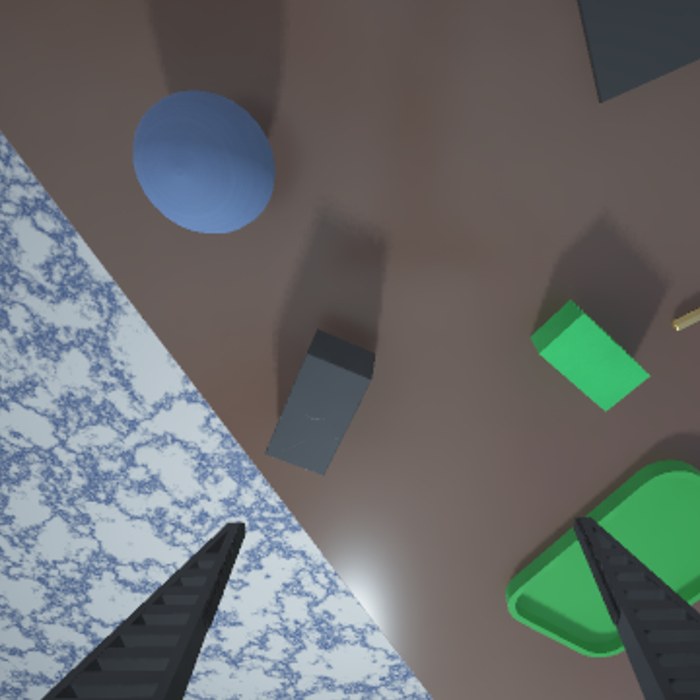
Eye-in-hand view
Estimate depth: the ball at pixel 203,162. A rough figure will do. 0.19 m
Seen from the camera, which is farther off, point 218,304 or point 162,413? point 162,413
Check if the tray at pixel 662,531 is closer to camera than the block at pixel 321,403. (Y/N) N
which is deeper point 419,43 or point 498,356 point 498,356
